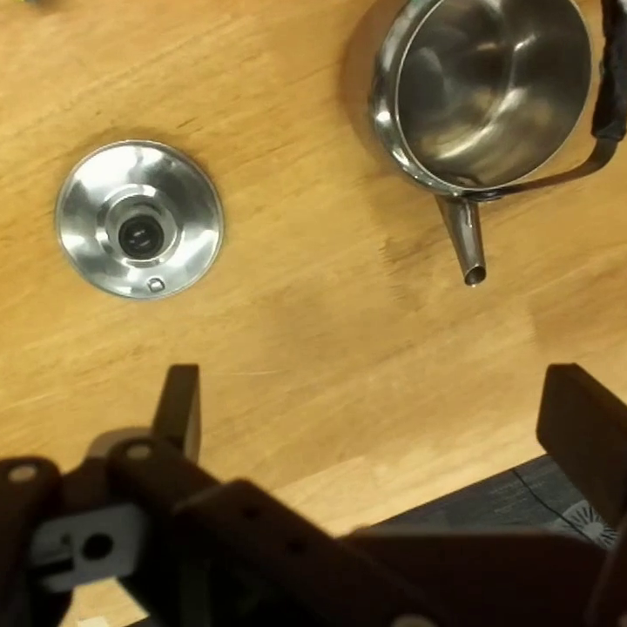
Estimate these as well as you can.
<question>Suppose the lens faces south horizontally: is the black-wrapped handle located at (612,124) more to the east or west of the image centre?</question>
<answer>west</answer>
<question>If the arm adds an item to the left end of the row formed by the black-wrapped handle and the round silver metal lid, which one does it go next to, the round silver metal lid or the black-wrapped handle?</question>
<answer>the round silver metal lid</answer>
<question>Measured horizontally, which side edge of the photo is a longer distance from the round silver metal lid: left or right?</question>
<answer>right</answer>
